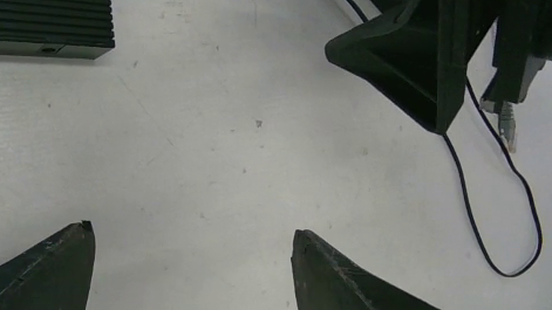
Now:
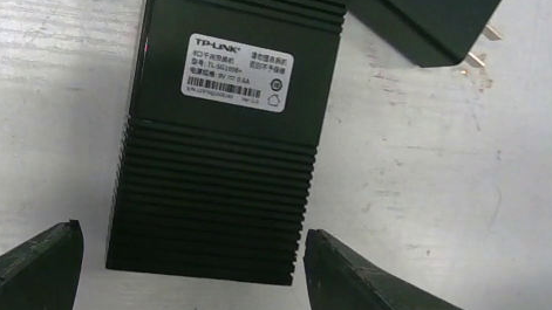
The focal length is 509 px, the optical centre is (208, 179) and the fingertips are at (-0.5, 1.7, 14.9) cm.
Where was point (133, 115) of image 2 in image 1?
out of view
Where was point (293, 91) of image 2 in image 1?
out of view
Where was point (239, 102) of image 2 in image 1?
out of view
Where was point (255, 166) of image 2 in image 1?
out of view
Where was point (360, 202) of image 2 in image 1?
[156, 11]
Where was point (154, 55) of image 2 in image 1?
out of view
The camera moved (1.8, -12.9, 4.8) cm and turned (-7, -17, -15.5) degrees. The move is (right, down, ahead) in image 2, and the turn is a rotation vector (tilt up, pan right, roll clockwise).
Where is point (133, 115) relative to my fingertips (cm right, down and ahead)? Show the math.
In image 1: out of view, so can't triangulate
Depth by eye ≈ 16.1 cm
Right of the camera = (x - centre x) * depth / focal length = (133 - 208) * 16.1 / 509 = -2.4 cm
Down from the camera = (y - centre y) * depth / focal length = (115 - 179) * 16.1 / 509 = -2.0 cm
From the fingertips = (right, down, depth) - fingertips = (-2.4, -2.0, 16.1) - (-0.5, 1.7, 14.9) = (-1.9, -3.7, 1.2) cm
Between the fingers? no
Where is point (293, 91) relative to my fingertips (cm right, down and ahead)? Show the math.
In image 1: out of view, so can't triangulate
Depth by eye ≈ 17.1 cm
Right of the camera = (x - centre x) * depth / focal length = (293 - 208) * 17.1 / 509 = 2.9 cm
Down from the camera = (y - centre y) * depth / focal length = (91 - 179) * 17.1 / 509 = -3.0 cm
From the fingertips = (right, down, depth) - fingertips = (2.9, -3.0, 17.1) - (-0.5, 1.7, 14.9) = (3.4, -4.7, 2.2) cm
Between the fingers? no
